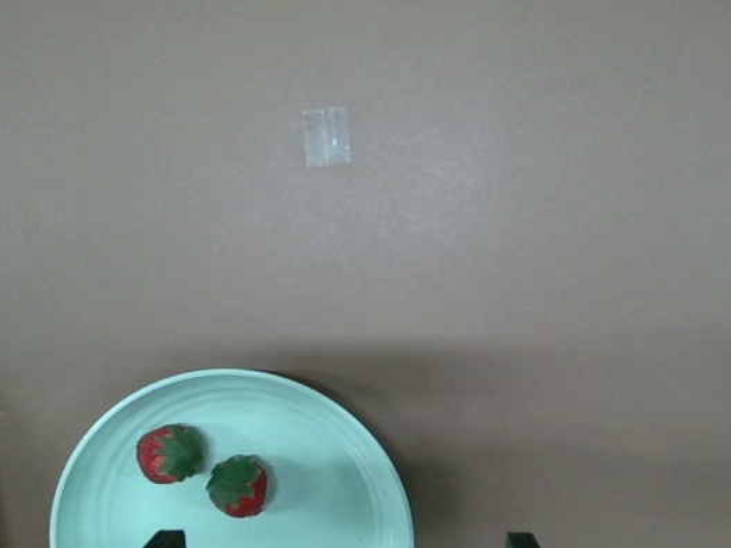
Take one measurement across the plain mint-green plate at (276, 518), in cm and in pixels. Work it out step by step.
True size ≈ 19.4 cm
Edges: (50, 518), (411, 518)
Apparent size = 411 - 50 = 361 px
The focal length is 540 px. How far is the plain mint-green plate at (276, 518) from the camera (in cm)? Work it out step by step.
Depth = focal length * true size / apparent size = 540 * 19.4 / 361 = 29.0 cm
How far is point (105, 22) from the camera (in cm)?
28.2
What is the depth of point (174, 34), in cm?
28.3
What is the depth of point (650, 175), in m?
0.293
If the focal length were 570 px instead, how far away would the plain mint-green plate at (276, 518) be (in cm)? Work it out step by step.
Depth = focal length * true size / apparent size = 570 * 19.4 / 361 = 30.6 cm
